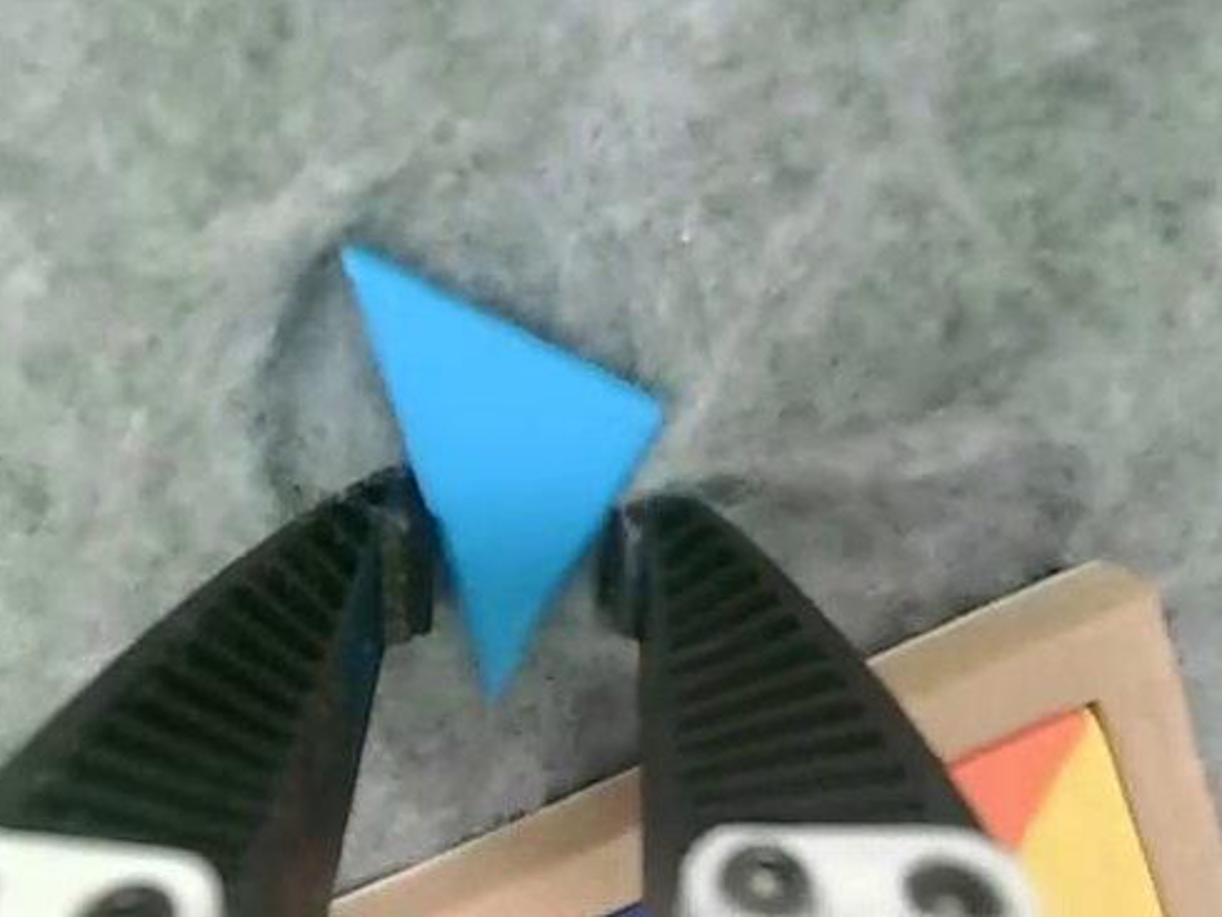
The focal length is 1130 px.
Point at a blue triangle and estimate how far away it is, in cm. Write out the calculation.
Position in the image: (498, 431)
Edge pixels: (414, 472), (651, 392)
Size in the image = √((651 - 414)² + (472 - 392)²) = 250 px
Actual size ≈ 2.5 cm
Depth = focal length × actual size / size in the image = 1130 × 2.5 / 250 = 11.3 cm
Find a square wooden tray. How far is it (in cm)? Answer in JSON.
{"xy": [1003, 650], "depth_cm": 12.4}
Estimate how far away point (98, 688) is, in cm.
8.9
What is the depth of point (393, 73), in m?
0.105
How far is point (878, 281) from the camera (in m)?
0.116
